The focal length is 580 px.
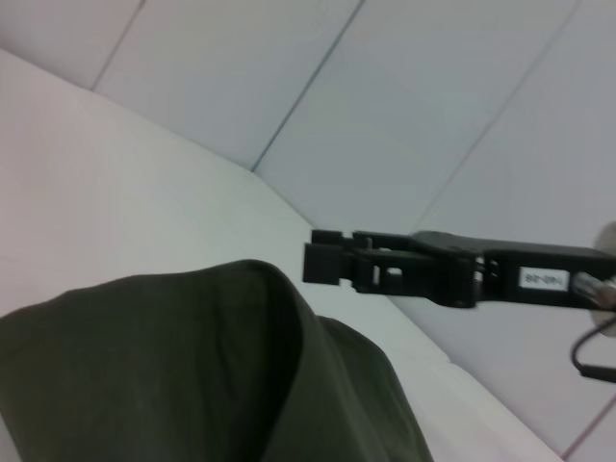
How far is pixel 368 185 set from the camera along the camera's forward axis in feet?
3.515

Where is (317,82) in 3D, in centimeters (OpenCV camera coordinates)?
(3.1, -31.1, 119.1)

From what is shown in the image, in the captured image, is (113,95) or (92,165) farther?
(113,95)

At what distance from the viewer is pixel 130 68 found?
955 millimetres

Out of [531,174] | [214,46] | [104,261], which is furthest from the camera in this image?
[214,46]

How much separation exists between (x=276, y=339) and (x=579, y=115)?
2.483 ft

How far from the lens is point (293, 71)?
1159mm

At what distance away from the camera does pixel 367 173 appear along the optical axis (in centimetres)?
107.7

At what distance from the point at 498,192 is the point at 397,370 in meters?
0.396

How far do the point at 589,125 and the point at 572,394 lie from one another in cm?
38.3

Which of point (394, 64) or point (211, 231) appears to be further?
point (394, 64)

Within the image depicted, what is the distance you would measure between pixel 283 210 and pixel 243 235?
330 millimetres

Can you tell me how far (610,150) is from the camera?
0.834m

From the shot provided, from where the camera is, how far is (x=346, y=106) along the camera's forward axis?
113.8 centimetres

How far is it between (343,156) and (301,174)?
9.9 cm

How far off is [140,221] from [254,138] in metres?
0.662

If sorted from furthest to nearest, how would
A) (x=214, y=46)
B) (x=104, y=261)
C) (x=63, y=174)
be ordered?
(x=214, y=46) → (x=63, y=174) → (x=104, y=261)

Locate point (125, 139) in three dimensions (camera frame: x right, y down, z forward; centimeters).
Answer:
(-24.2, -13.2, 80.9)

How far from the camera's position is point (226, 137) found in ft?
3.772

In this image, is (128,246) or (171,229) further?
(171,229)

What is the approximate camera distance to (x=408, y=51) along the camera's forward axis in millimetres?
1081

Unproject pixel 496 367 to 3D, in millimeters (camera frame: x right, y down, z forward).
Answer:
(281, 191, 853)

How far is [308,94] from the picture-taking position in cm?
119.7
